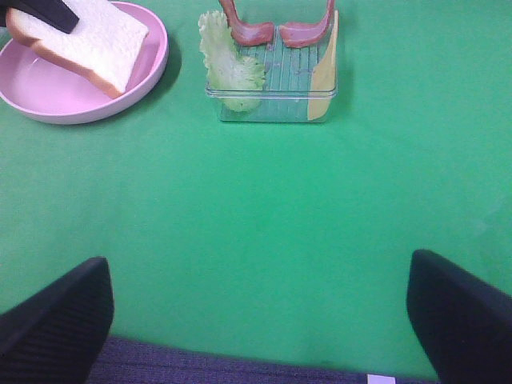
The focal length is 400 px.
* **jaw alignment to the bread slice:** left 169 millimetres, up 47 millimetres
* **TCP advance needed to reach the bread slice:** 392 millimetres
* **the plate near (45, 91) z distance from camera:** 467 millimetres
* **lateral move to align with the plate:** left 235 millimetres
